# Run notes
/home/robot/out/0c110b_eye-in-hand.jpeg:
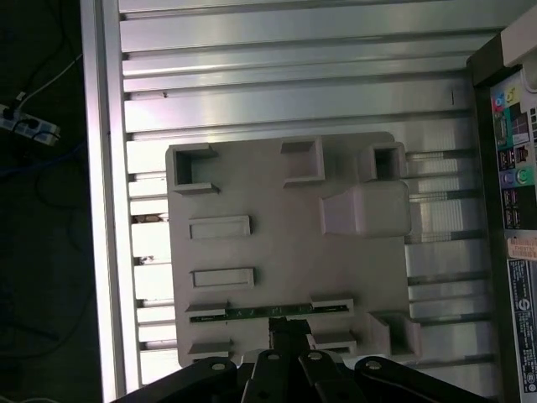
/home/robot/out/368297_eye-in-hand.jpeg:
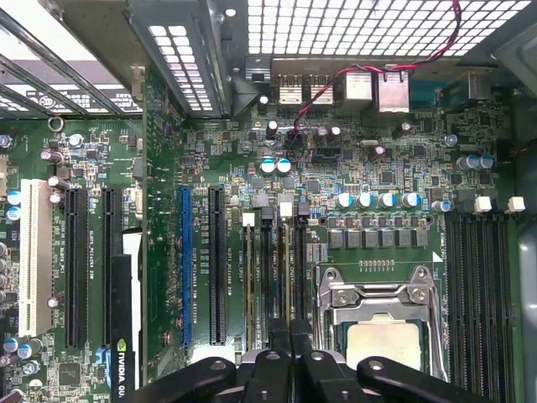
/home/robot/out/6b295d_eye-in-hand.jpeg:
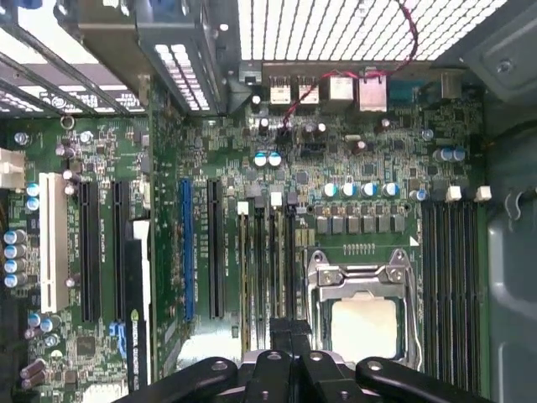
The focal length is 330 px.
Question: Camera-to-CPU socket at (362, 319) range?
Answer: That's 22 centimeters.

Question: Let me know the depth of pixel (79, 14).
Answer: The camera is 11 centimeters from pixel (79, 14).

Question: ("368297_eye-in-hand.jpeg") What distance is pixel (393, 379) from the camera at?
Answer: Roughly 9 centimeters from the viewpoint.

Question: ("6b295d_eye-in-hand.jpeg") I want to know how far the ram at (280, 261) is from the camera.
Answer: It's 22 centimeters away.

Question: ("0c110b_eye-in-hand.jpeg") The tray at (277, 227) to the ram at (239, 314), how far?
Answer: That's roughly 9 centimeters.

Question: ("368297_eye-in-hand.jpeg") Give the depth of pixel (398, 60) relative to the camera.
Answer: Roughly 17 centimeters from the viewpoint.

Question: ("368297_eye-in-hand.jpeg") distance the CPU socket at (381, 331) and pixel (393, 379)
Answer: Around 11 centimeters.

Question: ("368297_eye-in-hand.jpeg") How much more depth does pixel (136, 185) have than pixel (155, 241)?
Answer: That's about 6 centimeters.

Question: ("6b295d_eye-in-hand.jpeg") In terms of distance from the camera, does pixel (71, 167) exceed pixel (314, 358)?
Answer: Yes

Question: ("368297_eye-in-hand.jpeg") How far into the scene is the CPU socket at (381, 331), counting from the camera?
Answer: The camera is 19 centimeters from the CPU socket at (381, 331).

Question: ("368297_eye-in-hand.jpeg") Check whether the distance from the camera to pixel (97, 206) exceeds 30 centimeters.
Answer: No

